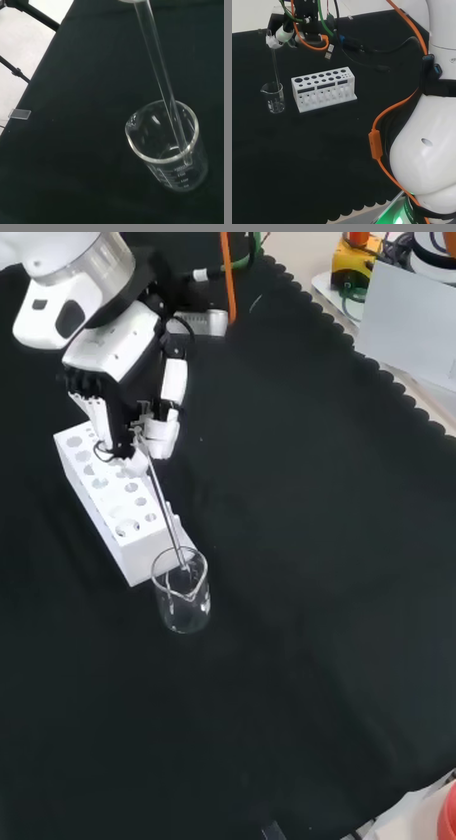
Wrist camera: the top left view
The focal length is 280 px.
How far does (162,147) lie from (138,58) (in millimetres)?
188

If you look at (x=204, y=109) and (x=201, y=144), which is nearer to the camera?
(x=201, y=144)

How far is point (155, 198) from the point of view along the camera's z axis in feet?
1.120

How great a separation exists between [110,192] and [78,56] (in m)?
0.279

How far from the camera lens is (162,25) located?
1.630 feet

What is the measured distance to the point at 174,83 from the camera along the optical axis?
421 millimetres

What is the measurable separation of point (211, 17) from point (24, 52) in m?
1.662

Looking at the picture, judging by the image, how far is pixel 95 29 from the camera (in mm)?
564

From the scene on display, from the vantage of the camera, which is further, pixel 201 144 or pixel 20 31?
pixel 20 31

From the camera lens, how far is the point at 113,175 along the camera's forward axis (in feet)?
1.241

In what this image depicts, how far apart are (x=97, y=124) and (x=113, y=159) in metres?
0.068

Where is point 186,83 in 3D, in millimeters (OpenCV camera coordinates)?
(107, -41, 413)

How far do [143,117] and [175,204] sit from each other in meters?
0.110

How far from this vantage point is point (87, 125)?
0.441m

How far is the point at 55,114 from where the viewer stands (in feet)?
1.573

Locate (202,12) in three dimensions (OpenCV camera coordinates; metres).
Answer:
(0.149, -0.163, 0.476)

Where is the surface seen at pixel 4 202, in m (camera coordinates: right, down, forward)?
(-0.160, 0.134, 0.424)

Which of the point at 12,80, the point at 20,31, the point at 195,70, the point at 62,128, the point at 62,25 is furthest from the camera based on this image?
the point at 20,31

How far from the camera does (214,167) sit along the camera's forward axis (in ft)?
1.099

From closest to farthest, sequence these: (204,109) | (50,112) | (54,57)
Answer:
1. (204,109)
2. (50,112)
3. (54,57)

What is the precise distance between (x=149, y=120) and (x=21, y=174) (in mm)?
239

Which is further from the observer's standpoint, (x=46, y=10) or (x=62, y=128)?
(x=46, y=10)

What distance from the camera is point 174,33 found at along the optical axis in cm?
47.5
